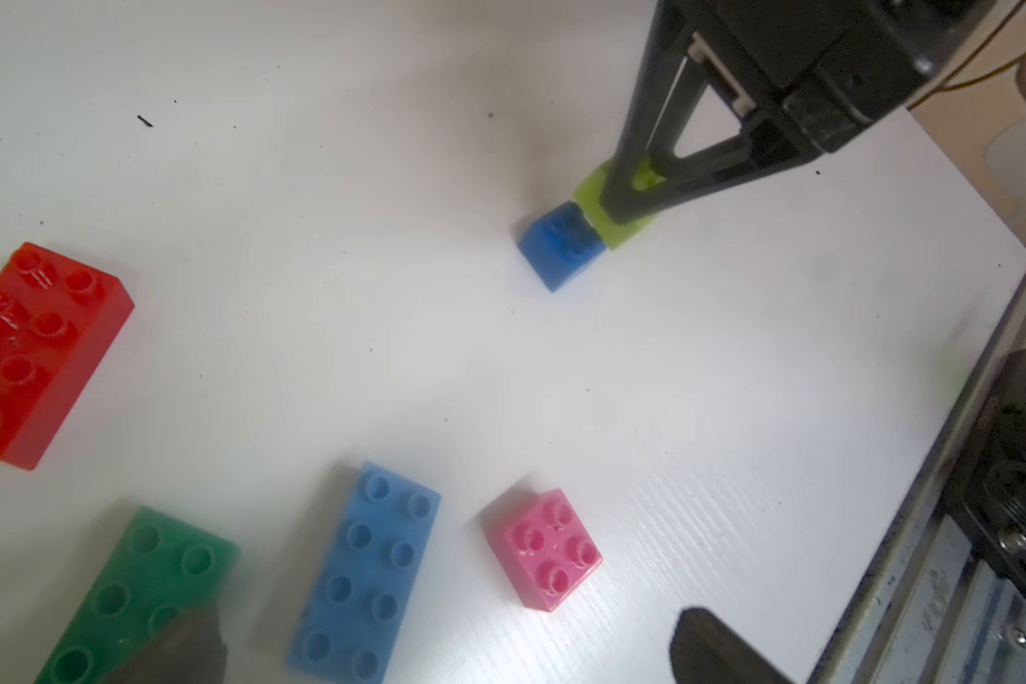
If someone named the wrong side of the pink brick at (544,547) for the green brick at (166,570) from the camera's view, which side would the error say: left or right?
right
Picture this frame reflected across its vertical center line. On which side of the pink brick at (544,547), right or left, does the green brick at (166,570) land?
right
